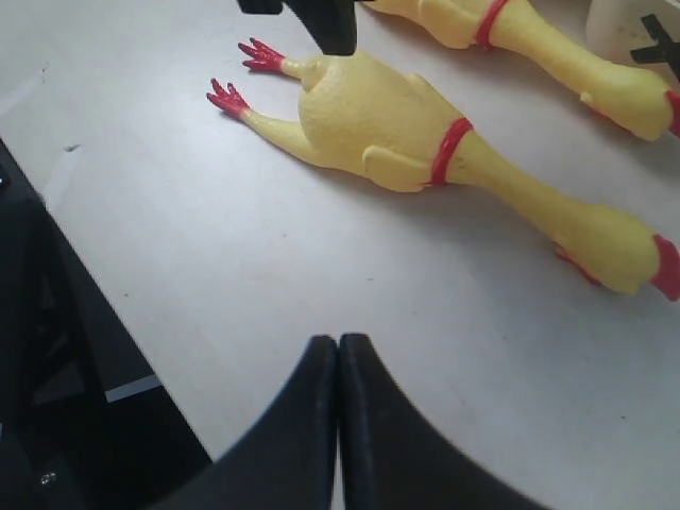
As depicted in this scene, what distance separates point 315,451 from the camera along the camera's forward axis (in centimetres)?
7.2

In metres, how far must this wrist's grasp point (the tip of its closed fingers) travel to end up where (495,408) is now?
0.253

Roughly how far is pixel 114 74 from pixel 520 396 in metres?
0.449

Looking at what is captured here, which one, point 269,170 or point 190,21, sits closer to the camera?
point 269,170

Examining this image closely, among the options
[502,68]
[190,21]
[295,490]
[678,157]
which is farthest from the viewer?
[190,21]

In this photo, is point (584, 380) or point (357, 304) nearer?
point (584, 380)

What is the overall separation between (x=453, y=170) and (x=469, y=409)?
15.9 cm

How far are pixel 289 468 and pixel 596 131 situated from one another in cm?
39.2

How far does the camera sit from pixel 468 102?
0.419 meters

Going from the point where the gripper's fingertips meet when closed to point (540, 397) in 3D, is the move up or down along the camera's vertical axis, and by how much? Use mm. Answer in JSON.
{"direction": "down", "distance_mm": 73}

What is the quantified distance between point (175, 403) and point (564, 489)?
26.2cm

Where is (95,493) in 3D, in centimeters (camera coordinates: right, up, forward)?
(-17.0, -18.2, 36.9)

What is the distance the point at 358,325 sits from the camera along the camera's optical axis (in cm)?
37.4

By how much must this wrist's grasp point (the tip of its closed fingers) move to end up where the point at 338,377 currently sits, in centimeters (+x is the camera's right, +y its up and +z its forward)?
(0.1, 0.6, -2.5)

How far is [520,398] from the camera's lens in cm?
33.7

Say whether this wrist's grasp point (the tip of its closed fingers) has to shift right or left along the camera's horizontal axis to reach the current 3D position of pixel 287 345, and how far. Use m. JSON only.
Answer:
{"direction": "left", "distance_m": 0.036}

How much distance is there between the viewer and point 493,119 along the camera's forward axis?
410 mm

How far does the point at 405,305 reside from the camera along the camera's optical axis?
372mm

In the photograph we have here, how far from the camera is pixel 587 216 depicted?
323mm

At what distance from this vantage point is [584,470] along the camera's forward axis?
0.317 meters

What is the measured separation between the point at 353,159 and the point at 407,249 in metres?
0.078

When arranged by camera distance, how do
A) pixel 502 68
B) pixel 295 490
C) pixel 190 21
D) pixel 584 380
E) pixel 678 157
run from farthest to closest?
pixel 190 21
pixel 502 68
pixel 678 157
pixel 584 380
pixel 295 490

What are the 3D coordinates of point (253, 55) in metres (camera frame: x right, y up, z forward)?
(-0.077, 0.160, 0.475)

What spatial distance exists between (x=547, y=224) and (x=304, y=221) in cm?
17.7

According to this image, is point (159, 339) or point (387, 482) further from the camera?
point (159, 339)

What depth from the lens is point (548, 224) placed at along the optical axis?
341mm

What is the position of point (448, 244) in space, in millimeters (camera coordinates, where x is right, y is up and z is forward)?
(81, -9, 382)
